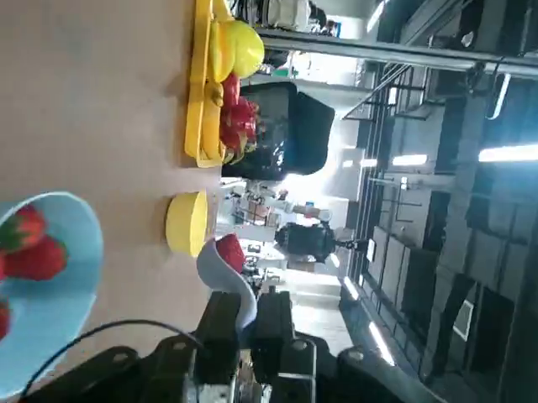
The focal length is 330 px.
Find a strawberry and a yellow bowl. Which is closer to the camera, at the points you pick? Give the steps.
Strawberry: pixel (39, 262), depth ≈ 21.4 cm
Yellow bowl: pixel (187, 209), depth ≈ 52.6 cm
Compare the depths: 21.4 < 52.6
Answer: strawberry
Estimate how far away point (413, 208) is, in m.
6.263
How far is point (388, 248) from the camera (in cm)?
680.4
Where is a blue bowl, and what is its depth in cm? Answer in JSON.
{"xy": [51, 310], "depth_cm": 23.8}
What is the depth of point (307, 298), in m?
6.967
